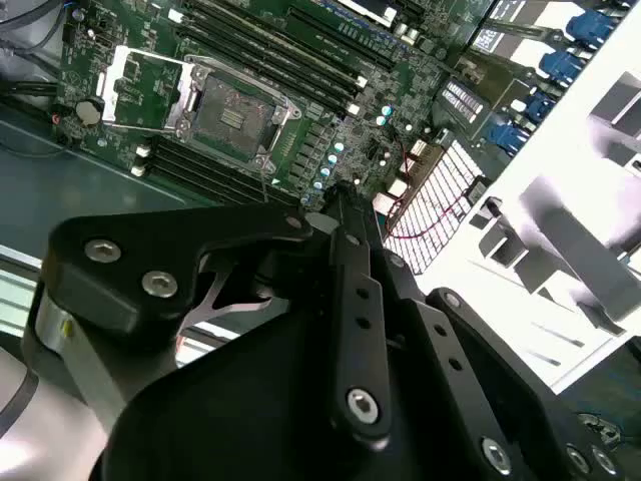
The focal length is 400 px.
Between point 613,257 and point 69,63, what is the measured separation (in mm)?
470

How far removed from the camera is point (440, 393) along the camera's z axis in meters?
0.076

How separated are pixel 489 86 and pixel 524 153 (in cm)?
6.7

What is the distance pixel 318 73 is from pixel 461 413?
296mm

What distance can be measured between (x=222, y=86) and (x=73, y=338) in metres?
0.288

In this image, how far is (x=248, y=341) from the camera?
3.03 inches

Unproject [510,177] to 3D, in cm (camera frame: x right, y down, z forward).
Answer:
(9.7, -3.0, 20.0)

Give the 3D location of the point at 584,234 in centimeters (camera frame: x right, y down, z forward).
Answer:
(23.9, -0.2, 35.4)

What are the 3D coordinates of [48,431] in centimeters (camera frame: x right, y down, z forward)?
(-26.3, 18.9, 38.2)

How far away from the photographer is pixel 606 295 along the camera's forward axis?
0.985 ft

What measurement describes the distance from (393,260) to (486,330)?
3.6 centimetres

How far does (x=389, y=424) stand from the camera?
6.3 centimetres

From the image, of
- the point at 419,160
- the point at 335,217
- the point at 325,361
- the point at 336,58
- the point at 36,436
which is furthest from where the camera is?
the point at 36,436

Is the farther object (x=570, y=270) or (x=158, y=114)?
(x=570, y=270)

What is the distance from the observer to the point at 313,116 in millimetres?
336

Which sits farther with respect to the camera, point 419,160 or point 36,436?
point 36,436

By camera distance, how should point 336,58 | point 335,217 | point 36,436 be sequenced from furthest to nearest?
point 36,436 > point 336,58 > point 335,217

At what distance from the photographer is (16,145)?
32.8 cm

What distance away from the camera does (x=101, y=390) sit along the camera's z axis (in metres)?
0.068

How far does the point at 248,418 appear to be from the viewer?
6.2 cm

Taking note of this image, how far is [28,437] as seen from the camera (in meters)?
0.371

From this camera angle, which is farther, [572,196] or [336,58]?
[572,196]

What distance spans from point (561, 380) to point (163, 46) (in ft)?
1.988
